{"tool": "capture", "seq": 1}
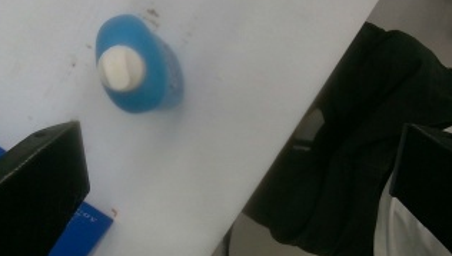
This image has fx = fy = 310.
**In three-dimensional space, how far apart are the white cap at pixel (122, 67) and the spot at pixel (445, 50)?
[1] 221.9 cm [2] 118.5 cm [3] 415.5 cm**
[2]

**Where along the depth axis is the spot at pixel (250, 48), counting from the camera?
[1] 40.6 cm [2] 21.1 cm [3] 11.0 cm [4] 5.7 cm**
[1]

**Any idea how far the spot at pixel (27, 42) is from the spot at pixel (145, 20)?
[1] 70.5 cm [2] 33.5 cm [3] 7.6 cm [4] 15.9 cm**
[4]

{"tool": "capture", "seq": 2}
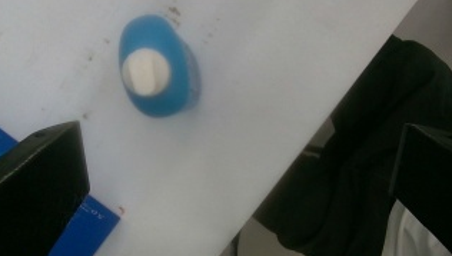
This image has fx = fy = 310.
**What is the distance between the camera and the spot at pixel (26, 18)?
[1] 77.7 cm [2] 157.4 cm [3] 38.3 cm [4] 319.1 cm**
[3]

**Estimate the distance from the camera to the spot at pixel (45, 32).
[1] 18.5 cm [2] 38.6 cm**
[2]

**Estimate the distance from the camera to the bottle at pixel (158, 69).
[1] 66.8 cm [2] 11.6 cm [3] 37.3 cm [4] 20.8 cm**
[4]

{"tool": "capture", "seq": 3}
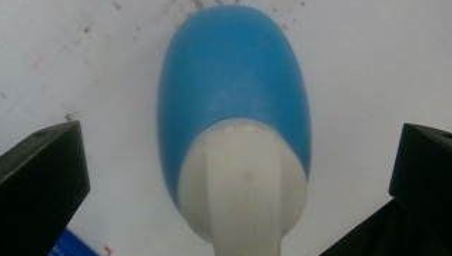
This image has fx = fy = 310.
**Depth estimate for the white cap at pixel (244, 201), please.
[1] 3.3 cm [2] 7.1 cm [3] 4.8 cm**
[2]

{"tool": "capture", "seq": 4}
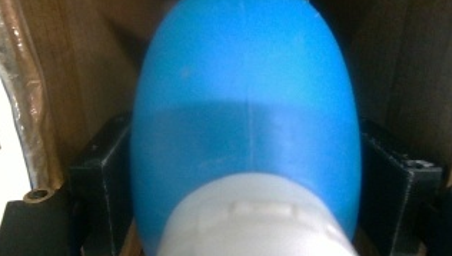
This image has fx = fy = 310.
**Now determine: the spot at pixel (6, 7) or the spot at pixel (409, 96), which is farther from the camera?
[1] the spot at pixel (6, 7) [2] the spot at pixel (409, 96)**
[2]

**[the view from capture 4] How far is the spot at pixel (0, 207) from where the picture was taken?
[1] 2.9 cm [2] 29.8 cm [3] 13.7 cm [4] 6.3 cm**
[2]

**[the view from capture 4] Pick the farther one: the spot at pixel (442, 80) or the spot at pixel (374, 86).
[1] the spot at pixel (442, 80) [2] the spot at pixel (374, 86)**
[2]

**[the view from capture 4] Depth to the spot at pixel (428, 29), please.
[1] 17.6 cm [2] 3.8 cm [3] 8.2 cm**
[3]

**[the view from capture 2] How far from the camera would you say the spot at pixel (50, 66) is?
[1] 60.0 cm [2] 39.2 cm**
[2]

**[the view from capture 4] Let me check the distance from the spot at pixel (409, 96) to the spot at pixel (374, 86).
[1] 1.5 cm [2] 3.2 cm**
[1]

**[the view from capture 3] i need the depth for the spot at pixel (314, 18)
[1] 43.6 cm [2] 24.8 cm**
[2]

